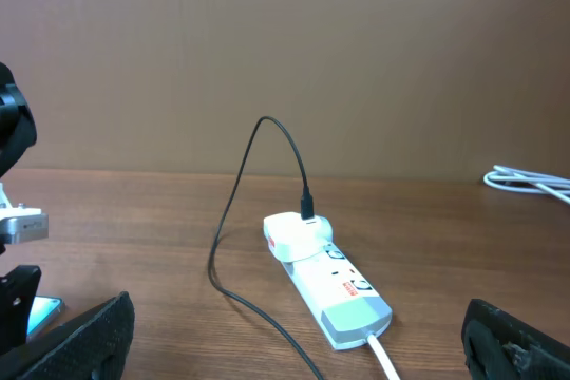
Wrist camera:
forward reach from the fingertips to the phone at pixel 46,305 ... 7.0 inches
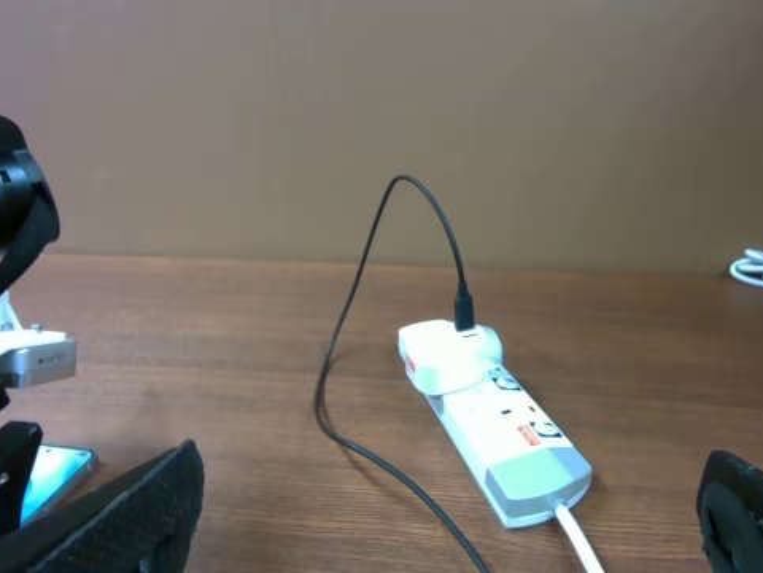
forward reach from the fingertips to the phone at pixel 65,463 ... 6.9 inches
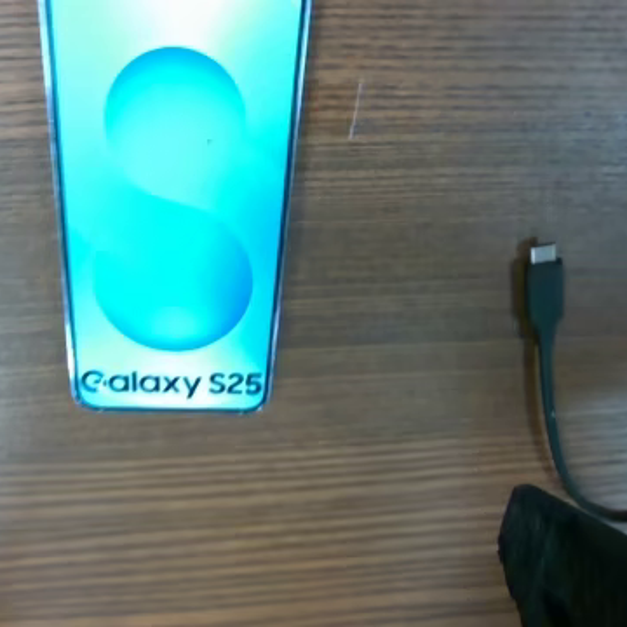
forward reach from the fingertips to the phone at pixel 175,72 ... 4.1 inches
